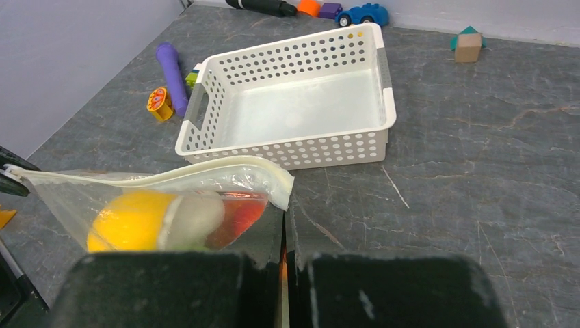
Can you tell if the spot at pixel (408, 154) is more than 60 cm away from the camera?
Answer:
No.
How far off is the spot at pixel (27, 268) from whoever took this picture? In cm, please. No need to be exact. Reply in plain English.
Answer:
As far as I can tell, the spot at pixel (27, 268) is 48 cm from the camera.
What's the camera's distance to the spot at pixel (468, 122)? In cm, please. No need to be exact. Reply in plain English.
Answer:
From where the picture was taken, the spot at pixel (468, 122) is about 40 cm away.
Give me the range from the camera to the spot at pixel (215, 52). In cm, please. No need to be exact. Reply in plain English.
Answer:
The photo places the spot at pixel (215, 52) at a depth of 67 cm.
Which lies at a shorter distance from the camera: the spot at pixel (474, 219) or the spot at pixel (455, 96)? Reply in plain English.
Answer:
In the depth comparison of the spot at pixel (474, 219) and the spot at pixel (455, 96), the closer one is the spot at pixel (474, 219).
